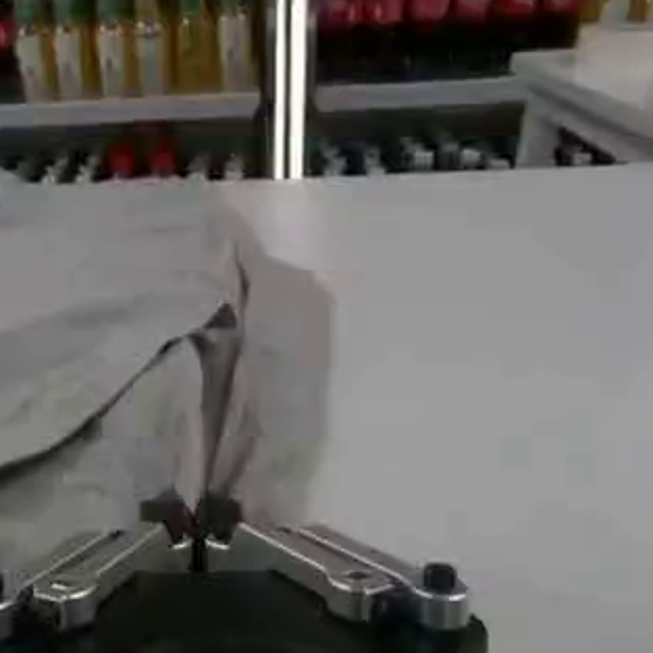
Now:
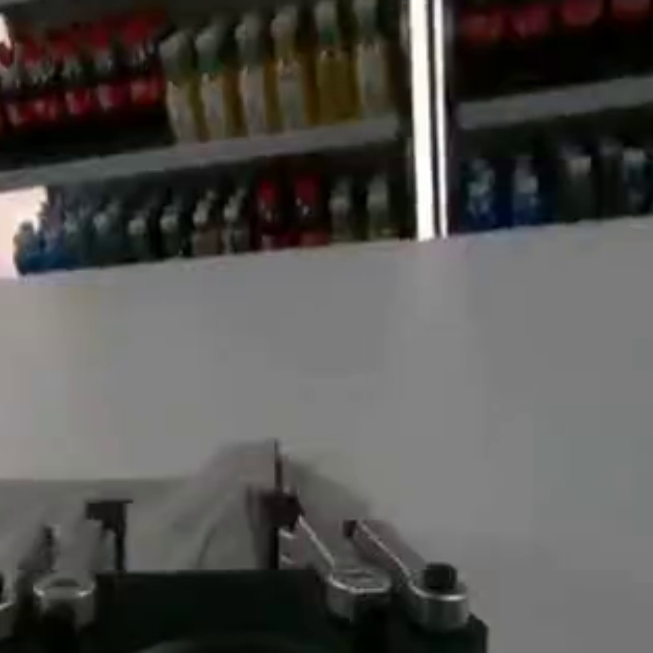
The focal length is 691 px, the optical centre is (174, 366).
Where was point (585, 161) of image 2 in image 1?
[428, 155]
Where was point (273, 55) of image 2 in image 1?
[134, 11]
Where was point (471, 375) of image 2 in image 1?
[380, 300]
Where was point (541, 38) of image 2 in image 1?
[394, 27]
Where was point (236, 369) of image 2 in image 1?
[105, 291]
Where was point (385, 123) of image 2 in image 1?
[245, 99]
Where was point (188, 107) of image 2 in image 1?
[40, 58]
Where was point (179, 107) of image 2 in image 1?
[30, 57]
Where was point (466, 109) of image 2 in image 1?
[323, 92]
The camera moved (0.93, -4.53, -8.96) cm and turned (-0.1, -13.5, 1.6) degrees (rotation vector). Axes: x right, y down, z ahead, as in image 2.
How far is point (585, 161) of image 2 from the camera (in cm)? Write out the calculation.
Match in image 1: (428, 155)
Lens distortion: small
With the camera's turn undone = (428, 155) rotated by (0.1, 13.5, -1.6) degrees = (628, 116)
Parallax in y = 116 - 161 = -45 px
Pixels from centre = 116 - 366 = -250 px
Depth = (focal length · move down - pixels from centre · move ahead) / parallax = (691 · (-4.53) - (-250) · (-8.96)) / (-45) = (-3130.23 - 2240) / (-45) = -5370.23 / (-45) = 119.3 cm
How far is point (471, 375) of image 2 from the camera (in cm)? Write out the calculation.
Match in image 1: (380, 300)
Lens distortion: small
With the camera's turn undone = (380, 300) rotated by (0.1, 13.5, -1.6) degrees = (572, 283)
Parallax in x = 572 - 471 = 101 px
Pixels from centre = 572 - 174 = 398 px
Depth = (focal length · move right - pixels from centre · move ahead) / parallax = (691 · 0.93 - 398 · (-8.96)) / 101 = (642.63 - (-3566.08)) / 101 = 4208.71 / 101 = 41.7 cm
